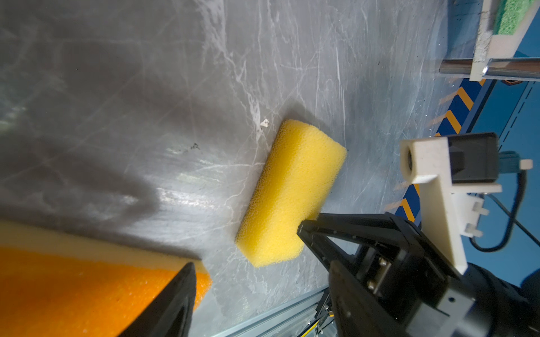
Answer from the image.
Depth-wise, along the approach, the yellow sponge at [306, 158] lies in front of the fingers by 3 inches.
For alignment with the yellow sponge at [306, 158], the direction of travel is right.
